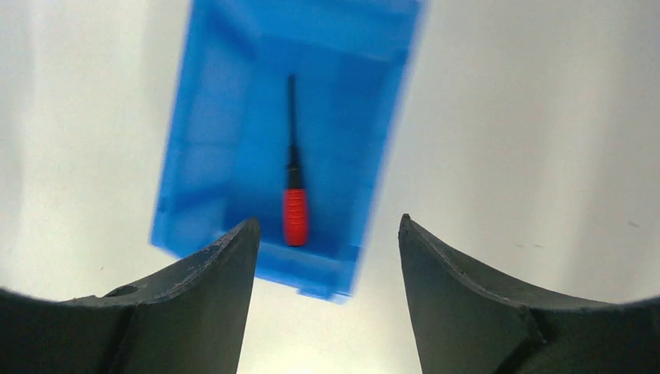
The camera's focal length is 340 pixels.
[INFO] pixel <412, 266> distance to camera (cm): 12.5
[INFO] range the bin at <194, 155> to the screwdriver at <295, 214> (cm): 11.1
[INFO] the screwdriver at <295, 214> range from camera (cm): 32.5
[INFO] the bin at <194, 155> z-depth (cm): 25.2
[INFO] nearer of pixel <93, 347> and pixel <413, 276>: pixel <93, 347>
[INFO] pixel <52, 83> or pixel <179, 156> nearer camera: pixel <179, 156>
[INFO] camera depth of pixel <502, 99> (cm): 31.6
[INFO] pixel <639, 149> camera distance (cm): 31.3
